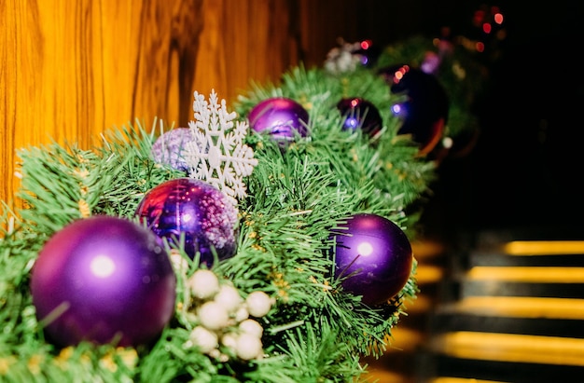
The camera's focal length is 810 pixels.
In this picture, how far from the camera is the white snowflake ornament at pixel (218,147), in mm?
I'd say 587 millimetres.
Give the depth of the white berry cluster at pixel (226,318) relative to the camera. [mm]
About 474 millimetres.
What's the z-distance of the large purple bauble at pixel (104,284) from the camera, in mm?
431 millimetres from the camera.
